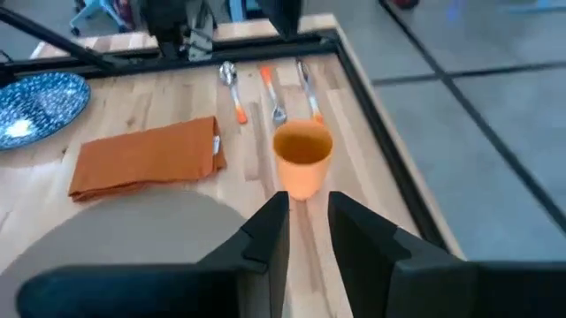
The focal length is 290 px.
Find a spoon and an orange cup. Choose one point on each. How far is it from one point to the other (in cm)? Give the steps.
Spoon: at (226, 71), depth ≈ 60.5 cm
Orange cup: at (302, 138), depth ≈ 40.5 cm
Difference in the image plane ≈ 21.1 cm
Depth difference = 60.5 - 40.5 = 20.0 cm
Straight-line distance = sqrt(difference in the image plane^2 + depth difference^2) = sqrt(21.1^2 + 20.0^2) = 29.1 cm
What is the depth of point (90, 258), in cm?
37.7
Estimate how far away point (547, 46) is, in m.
2.252
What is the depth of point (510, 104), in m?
1.840
